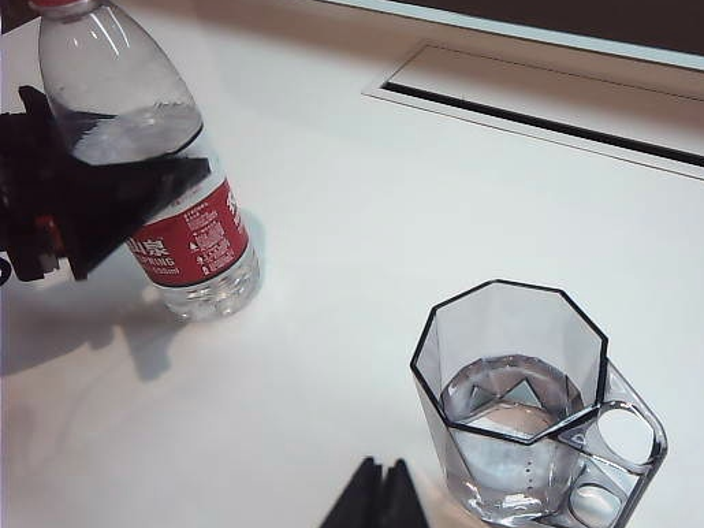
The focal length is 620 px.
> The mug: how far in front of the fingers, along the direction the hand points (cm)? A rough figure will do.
18
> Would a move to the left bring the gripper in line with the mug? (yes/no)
No.
